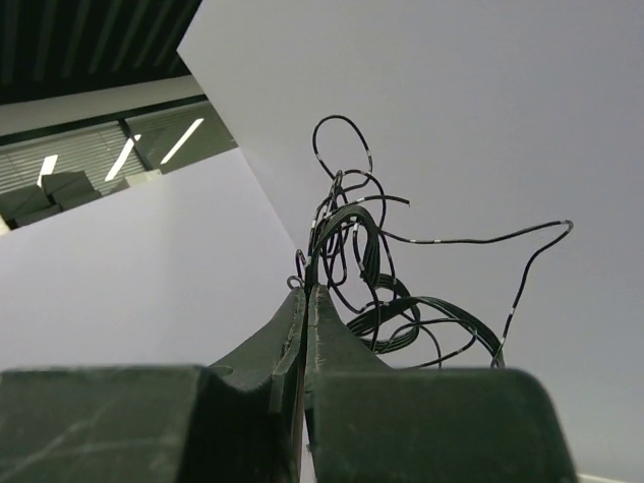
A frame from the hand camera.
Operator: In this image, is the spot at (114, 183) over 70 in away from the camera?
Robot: yes
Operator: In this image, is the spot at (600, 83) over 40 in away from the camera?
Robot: no
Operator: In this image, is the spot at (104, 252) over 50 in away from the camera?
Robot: no
